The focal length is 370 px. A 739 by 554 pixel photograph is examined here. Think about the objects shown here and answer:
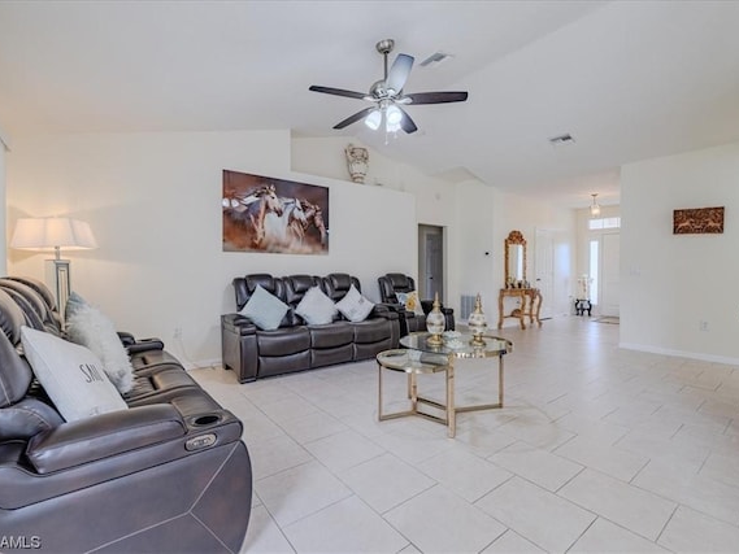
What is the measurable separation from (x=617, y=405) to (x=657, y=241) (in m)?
3.11

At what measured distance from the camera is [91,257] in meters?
3.75

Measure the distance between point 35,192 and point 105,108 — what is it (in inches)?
43.5

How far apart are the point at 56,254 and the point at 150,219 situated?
869 millimetres

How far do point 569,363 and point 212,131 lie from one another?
4.97 meters

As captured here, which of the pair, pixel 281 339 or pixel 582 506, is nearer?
pixel 582 506

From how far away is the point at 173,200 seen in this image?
4.12 meters

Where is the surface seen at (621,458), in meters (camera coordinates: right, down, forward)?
(1.50, 1.08, 2.22)

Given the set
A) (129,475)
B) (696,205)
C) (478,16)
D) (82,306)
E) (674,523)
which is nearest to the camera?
(129,475)

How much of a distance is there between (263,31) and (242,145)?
81.8 inches

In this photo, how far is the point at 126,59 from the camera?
8.71 feet

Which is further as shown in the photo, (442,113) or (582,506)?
(442,113)

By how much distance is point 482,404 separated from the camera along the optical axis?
10.2ft

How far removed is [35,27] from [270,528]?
3.05 meters

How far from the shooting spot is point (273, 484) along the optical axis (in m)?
1.98

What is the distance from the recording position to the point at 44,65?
255 cm

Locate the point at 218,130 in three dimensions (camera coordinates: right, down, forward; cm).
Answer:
(-175, -171, 434)

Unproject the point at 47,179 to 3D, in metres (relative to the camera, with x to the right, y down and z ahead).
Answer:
(-3.07, -0.93, 3.57)

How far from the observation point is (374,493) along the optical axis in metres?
1.88

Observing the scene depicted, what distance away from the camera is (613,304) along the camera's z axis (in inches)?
325

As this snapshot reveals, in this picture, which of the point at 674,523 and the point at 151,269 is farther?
the point at 151,269

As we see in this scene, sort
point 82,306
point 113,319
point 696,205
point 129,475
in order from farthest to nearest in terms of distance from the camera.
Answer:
point 696,205 → point 113,319 → point 82,306 → point 129,475

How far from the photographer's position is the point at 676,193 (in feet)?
15.9
